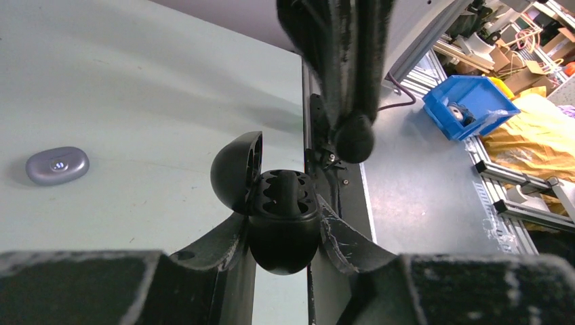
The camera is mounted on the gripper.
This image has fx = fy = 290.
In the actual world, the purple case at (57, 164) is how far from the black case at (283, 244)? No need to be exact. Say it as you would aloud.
three hundred ninety-four millimetres
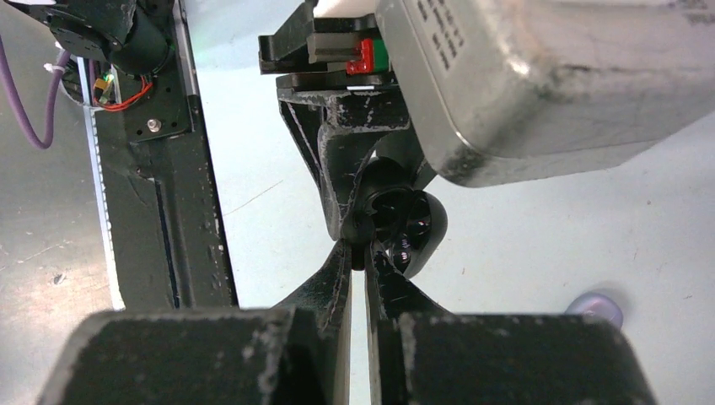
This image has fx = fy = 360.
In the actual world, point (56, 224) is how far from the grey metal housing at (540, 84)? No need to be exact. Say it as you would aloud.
five hundred six millimetres
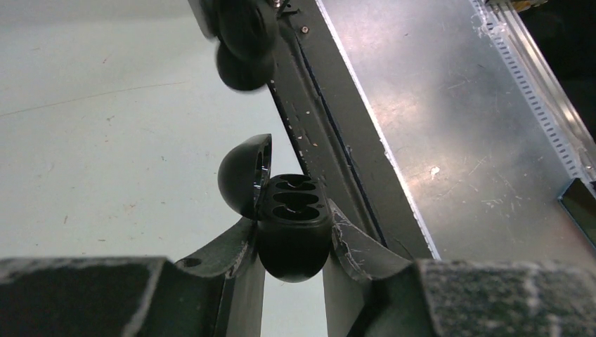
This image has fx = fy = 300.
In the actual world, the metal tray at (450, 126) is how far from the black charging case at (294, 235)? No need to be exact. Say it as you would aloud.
four hundred fifty-one millimetres
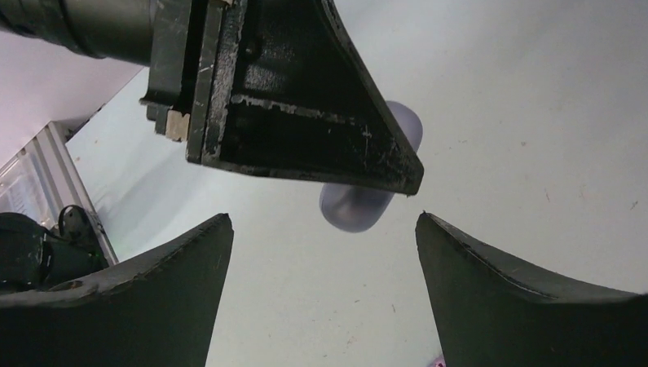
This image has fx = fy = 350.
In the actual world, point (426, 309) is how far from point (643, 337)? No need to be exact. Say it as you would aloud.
three hundred nine millimetres
